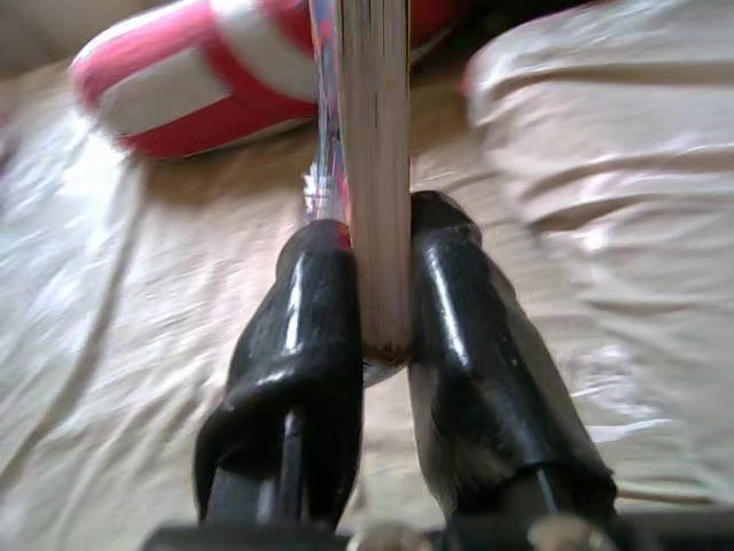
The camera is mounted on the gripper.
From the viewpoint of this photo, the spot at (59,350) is 0.58m away.
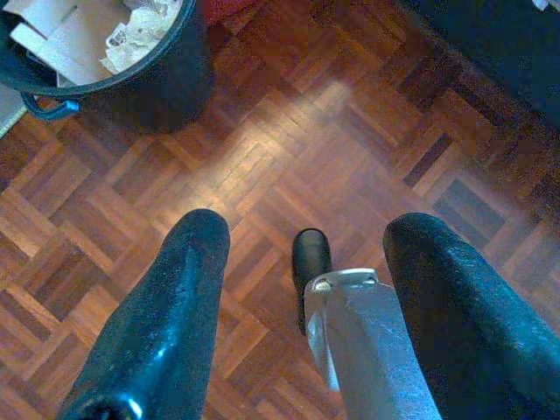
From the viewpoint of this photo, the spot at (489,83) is 0.66m away.
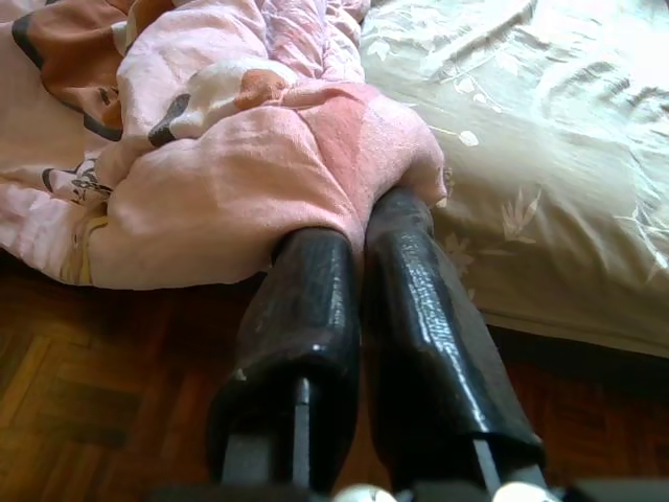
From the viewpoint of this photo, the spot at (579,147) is 0.57m away.
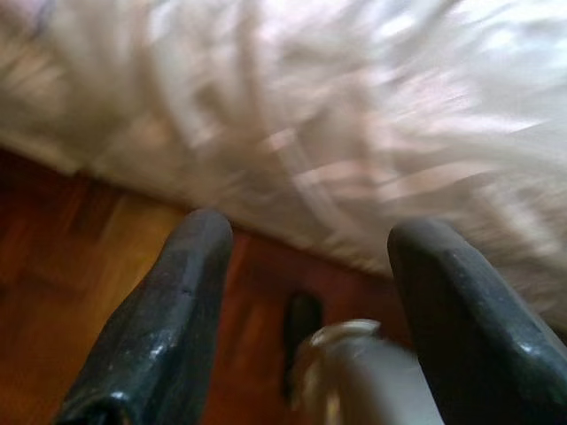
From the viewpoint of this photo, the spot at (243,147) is 0.30m away.
